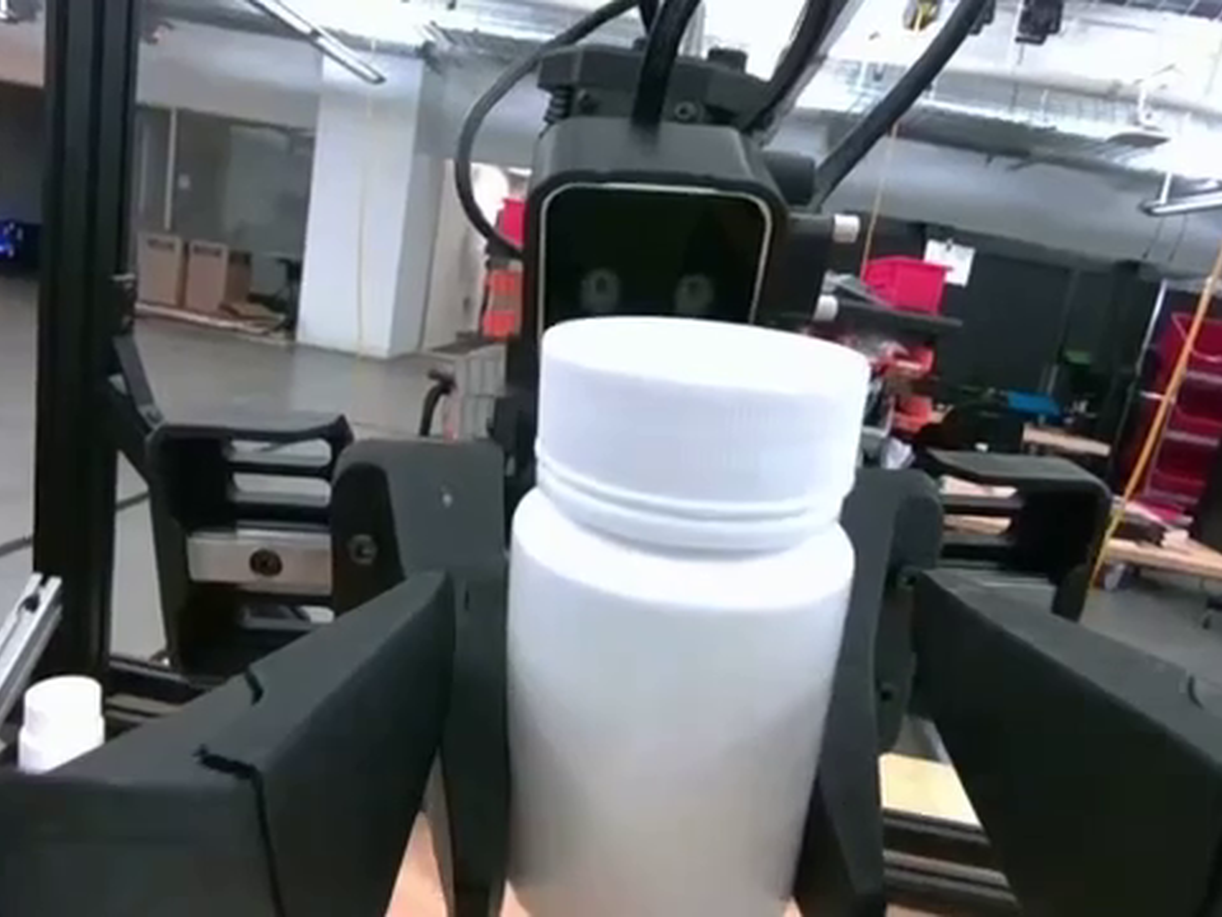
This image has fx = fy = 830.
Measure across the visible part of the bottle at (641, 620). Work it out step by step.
Real size ≈ 3.6 cm
Endpoints: (511, 609), (838, 637)
Apparent size = √((838 - 511)² + (637 - 609)²) = 328 px
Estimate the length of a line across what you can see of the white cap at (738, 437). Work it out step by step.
Real size ≈ 3.3 cm
Endpoints: (541, 421), (859, 447)
Apparent size = √((859 - 541)² + (447 - 421)²) = 319 px
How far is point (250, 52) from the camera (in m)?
4.94
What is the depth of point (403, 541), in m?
0.13
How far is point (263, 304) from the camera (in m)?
5.23
